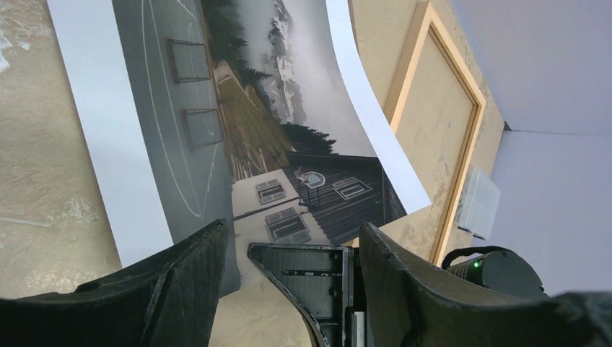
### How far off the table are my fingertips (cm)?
~16.9 cm

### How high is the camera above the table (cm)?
~27.7 cm

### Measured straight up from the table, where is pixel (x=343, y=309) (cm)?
~13.3 cm

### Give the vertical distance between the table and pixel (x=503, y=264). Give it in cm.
~22.3 cm

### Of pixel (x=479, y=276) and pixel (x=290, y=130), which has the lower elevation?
pixel (x=290, y=130)

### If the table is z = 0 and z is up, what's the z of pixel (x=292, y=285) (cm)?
~9.8 cm

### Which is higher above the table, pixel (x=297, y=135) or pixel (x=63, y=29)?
pixel (x=297, y=135)

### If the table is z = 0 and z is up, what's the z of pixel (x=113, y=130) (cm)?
~0.0 cm

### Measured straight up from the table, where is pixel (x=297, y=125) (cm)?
~2.2 cm

